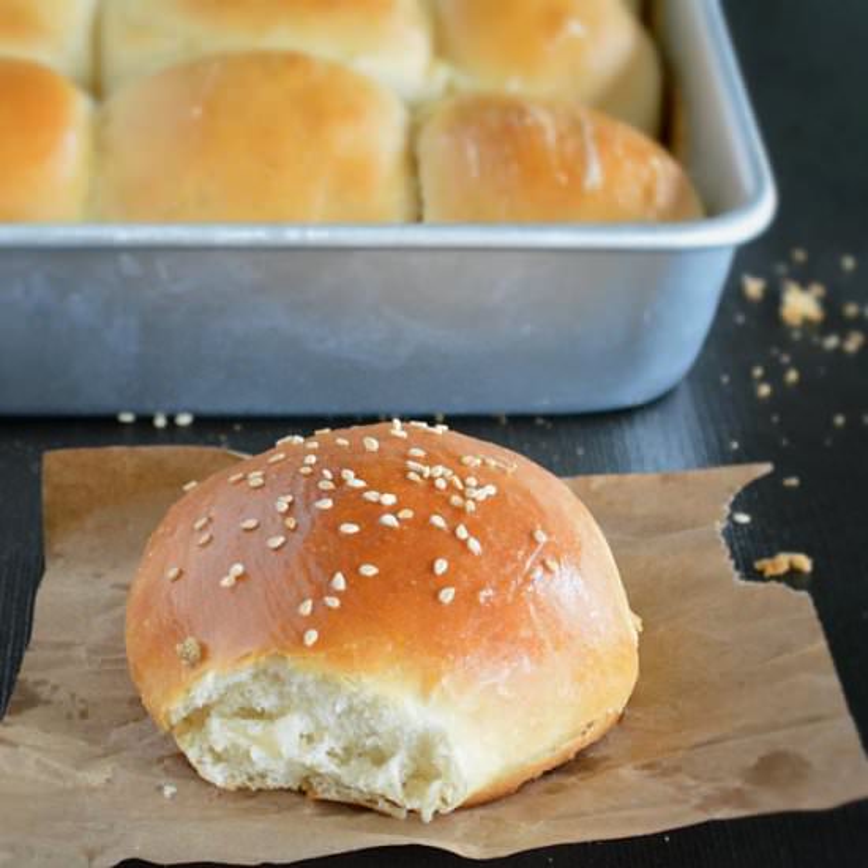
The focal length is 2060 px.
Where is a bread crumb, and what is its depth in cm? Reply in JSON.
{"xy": [785, 564], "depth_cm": 39.9}
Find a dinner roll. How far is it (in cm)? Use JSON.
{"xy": [382, 621], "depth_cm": 32.5}
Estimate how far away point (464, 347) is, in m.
0.42
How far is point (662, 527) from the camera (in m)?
0.38
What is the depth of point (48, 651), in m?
0.36
